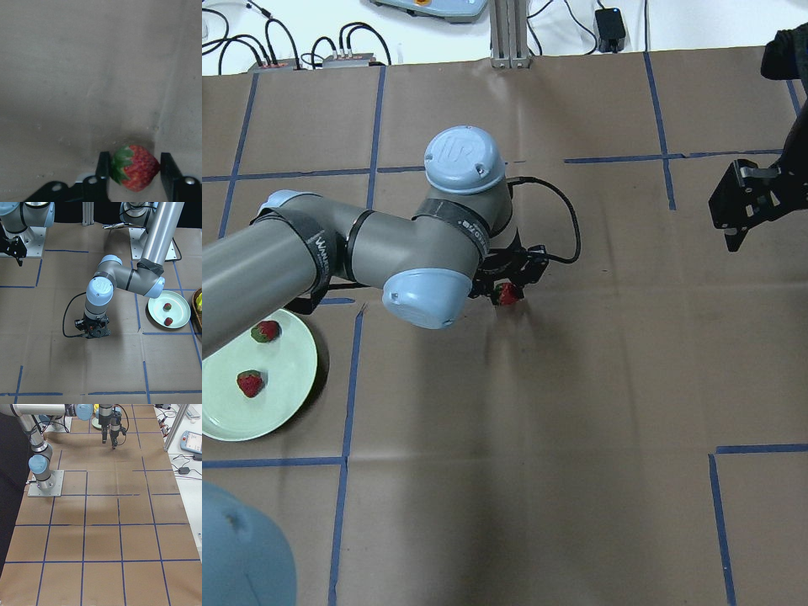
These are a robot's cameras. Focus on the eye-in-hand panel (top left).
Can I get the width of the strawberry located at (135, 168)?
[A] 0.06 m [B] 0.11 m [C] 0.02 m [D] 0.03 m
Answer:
[D]
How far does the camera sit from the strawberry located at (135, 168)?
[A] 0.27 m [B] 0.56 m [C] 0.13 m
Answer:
[C]
